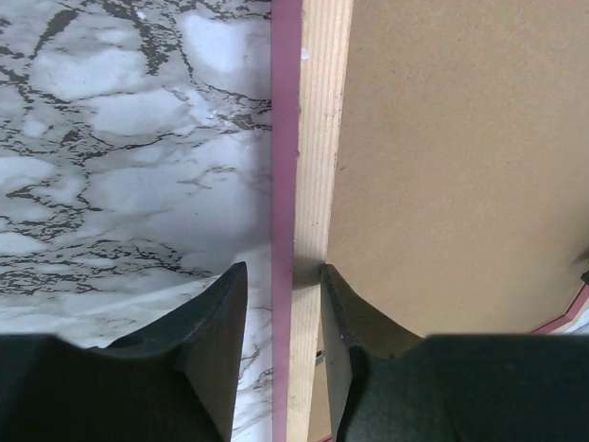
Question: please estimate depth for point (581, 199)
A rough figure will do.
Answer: 25 cm.

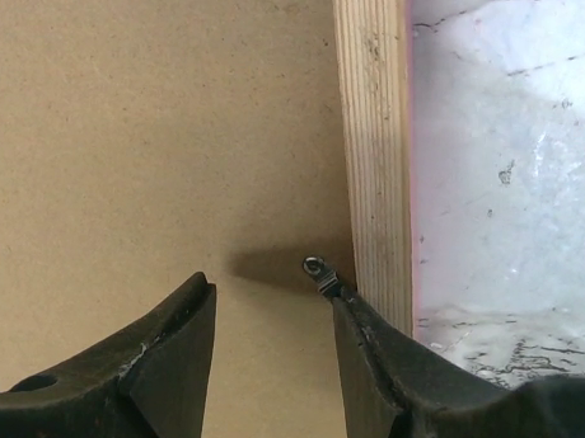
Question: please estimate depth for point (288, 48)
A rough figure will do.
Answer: 14 cm.

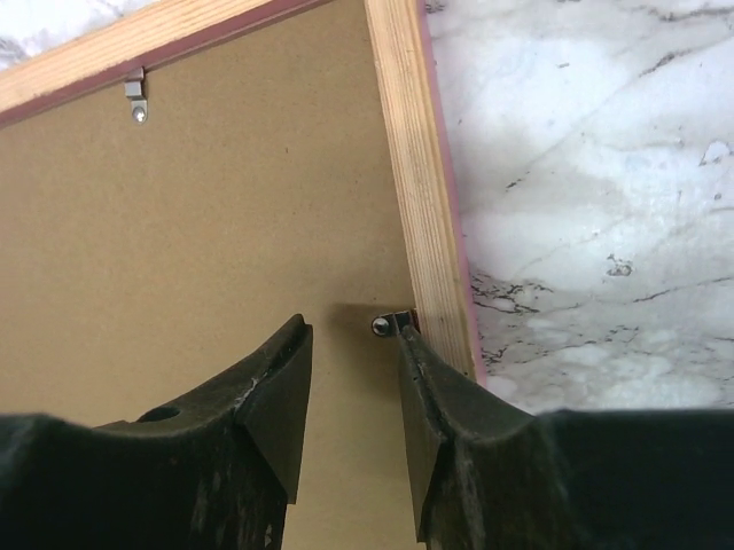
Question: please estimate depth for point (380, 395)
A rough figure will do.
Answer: 16 cm.

